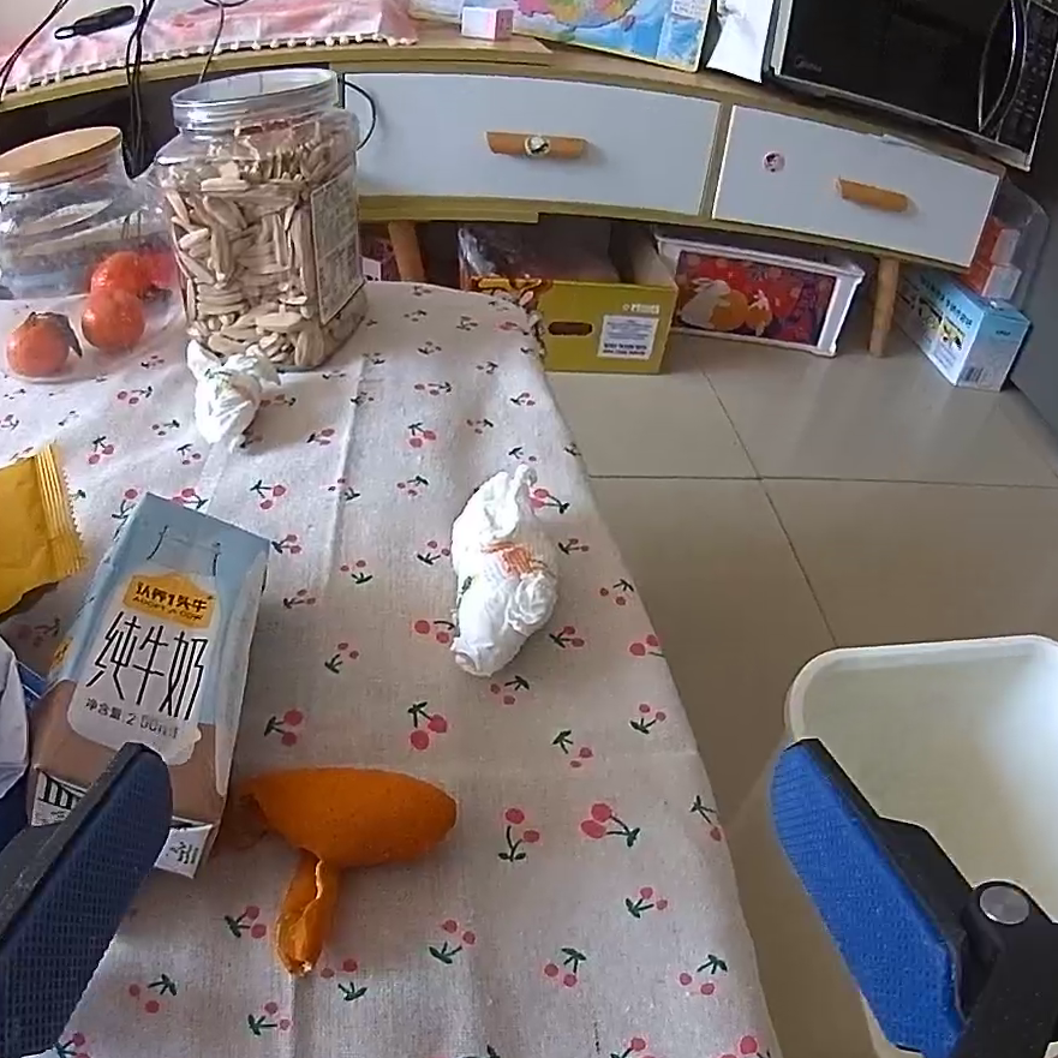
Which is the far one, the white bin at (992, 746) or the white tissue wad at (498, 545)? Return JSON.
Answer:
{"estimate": "white bin"}
